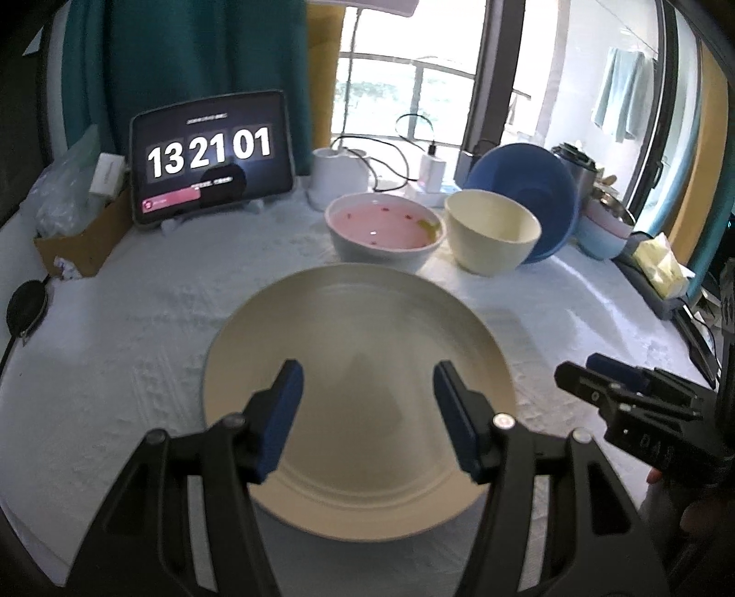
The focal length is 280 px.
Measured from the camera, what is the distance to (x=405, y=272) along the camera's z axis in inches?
8.82

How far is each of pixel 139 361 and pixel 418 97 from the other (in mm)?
2105

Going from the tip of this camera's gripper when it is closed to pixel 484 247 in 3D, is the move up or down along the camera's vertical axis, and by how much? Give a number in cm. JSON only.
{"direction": "up", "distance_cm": 8.4}

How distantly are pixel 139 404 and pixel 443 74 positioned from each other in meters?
2.250

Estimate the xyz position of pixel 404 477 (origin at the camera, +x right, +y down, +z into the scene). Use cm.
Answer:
(2.3, 10.4, 13.7)

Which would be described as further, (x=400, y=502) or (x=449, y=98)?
(x=449, y=98)

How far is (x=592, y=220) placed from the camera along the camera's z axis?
13.53 inches

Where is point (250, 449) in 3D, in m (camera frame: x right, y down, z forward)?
(-0.033, 0.045, 0.068)

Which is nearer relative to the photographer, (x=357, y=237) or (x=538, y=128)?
(x=357, y=237)

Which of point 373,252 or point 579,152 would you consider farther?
point 579,152

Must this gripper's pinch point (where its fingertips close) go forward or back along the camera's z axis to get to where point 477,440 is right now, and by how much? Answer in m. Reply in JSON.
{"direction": "back", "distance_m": 0.061}

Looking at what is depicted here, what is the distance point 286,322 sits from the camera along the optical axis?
19.9 centimetres

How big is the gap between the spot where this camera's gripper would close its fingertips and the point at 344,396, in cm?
5.7

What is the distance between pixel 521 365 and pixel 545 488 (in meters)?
0.114

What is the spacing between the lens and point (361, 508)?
11.6cm

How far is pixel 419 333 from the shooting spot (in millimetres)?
211

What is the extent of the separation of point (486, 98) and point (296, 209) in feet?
1.553

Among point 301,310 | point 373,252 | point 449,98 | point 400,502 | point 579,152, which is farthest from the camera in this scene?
point 449,98

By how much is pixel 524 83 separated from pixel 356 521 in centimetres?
264.0

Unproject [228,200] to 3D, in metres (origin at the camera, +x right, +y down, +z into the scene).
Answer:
(-0.192, -0.133, 0.345)

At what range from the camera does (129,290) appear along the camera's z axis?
227mm

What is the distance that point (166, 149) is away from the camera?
0.281 metres

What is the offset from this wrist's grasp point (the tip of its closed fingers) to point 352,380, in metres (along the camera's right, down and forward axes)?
(-0.008, 0.022, 0.055)

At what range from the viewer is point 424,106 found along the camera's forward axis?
167.3 cm

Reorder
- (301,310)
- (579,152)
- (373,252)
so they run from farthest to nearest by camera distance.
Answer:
(579,152), (373,252), (301,310)

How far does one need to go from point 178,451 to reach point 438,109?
2.250 metres

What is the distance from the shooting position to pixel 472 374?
183 millimetres
